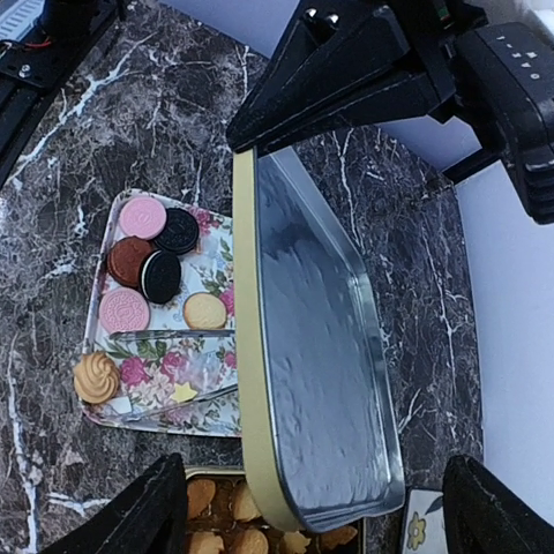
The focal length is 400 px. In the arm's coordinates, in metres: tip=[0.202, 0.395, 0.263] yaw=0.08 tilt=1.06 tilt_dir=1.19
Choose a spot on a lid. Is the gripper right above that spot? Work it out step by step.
Lid: pixel (314, 424)
Going straight down, the gripper lands at: (121, 449)
Offset right in the picture ≈ 0.021 m
Offset up in the picture ≈ 0.017 m
Picture right, in the arm's axes = (cos(yaw), sin(yaw)) = (cos(0.08), sin(0.08)) = (0.997, 0.080)
Picture up, in the arm's axes = (-sin(yaw), cos(yaw)) = (-0.080, 0.997)
Move = offset right × picture right + offset up × picture up = 0.021 × (0.997, 0.080) + 0.017 × (-0.080, 0.997) = (0.020, 0.019) m
Target = tip + move = (0.202, 0.395) + (0.020, 0.019) = (0.222, 0.414) m
Distance to move = √(0.020² + 0.019²) = 0.028 m
Lined up (within 0.02 m)? 0.028 ≥ 0.02, so no
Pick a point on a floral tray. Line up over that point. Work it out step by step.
Floral tray: pixel (155, 366)
Going straight down, the gripper lands at: (121, 449)
Offset right in the picture ≈ 0.021 m
Offset up in the picture ≈ 0.075 m
Picture right, in the arm's axes = (cos(yaw), sin(yaw)) = (cos(0.08), sin(0.08)) = (0.997, 0.080)
Picture up, in the arm's axes = (-sin(yaw), cos(yaw)) = (-0.080, 0.997)
Move = offset right × picture right + offset up × picture up = 0.021 × (0.997, 0.080) + 0.075 × (-0.080, 0.997) = (0.015, 0.076) m
Target = tip + move = (0.202, 0.395) + (0.015, 0.076) = (0.217, 0.471) m
Distance to move = √(0.015² + 0.076²) = 0.077 m
Lined up before the move (within 0.02 m)? 0.077 ≥ 0.02, so no
